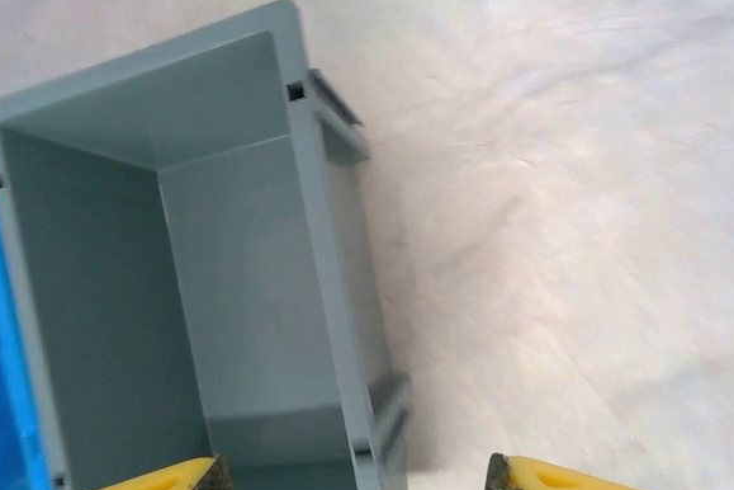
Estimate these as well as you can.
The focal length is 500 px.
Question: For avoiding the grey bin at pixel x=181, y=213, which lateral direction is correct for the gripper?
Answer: Right.

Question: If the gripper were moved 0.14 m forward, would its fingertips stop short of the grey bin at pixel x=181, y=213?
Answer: Yes.

